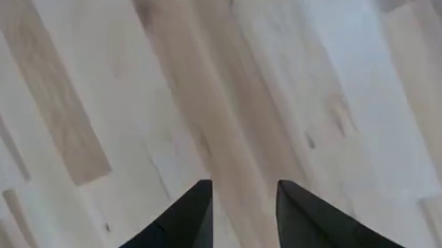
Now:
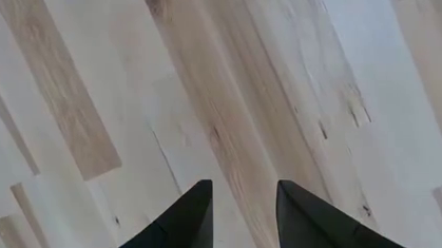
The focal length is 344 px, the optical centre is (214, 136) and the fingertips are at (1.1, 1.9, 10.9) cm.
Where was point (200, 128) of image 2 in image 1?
[190, 138]
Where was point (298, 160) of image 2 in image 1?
[285, 170]
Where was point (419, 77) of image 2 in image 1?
[404, 89]
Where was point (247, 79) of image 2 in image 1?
[235, 89]
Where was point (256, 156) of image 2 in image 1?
[245, 165]
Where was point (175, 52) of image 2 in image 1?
[165, 63]
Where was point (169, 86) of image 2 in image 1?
[160, 96]
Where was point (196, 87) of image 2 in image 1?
[186, 97]
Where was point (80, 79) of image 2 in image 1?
[74, 90]
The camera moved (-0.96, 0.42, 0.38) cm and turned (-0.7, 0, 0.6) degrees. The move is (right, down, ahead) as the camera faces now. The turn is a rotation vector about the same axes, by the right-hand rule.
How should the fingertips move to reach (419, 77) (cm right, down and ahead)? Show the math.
Same point in image 1: (404, 89)
Lens distortion: small
Without the rotation = (404, 89) rotated by (0.7, 0, -0.6) degrees = (404, 83)
Parallax in x = 404 - 419 = -15 px
Pixels from centre = 404 - 214 = 190 px
Depth = (focal length * move right - pixels from centre * move ahead) / parallax = (344 * (-0.96) - 190 * 0.38) / (-15) = (-330.24 - 72.2) / (-15) = -402.44 / (-15) = 26.8 cm
Right of the camera ≈ 16.1 cm
Down from the camera ≈ -4.7 cm
Offset = (right, down, depth) - fingertips = (16.1, -4.7, 26.8) - (1.1, 1.9, 10.9) = (15.0, -6.6, 15.9) cm
Between the fingers? no
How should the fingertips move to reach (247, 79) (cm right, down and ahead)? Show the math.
Same point in image 1: (235, 89)
Lens distortion: small
Without the rotation = (235, 89) rotated by (0.7, 0, -0.6) degrees = (235, 84)
Parallax in x = 235 - 247 = -12 px
Pixels from centre = 235 - 214 = 21 px
Depth = (focal length * move right - pixels from centre * move ahead) / parallax = (344 * (-0.96) - 21 * 0.38) / (-12) = (-330.24 - 7.98) / (-12) = -338.22 / (-12) = 28.2 cm
Right of the camera = (x - centre x) * depth / focal length = (247 - 214) * 28.2 / 344 = 2.7 cm
Down from the camera = (y - centre y) * depth / focal length = (79 - 136) * 28.2 / 344 = -4.7 cm
Offset = (right, down, depth) - fingertips = (2.7, -4.7, 28.2) - (1.1, 1.9, 10.9) = (1.6, -6.6, 17.3) cm
Between the fingers? no
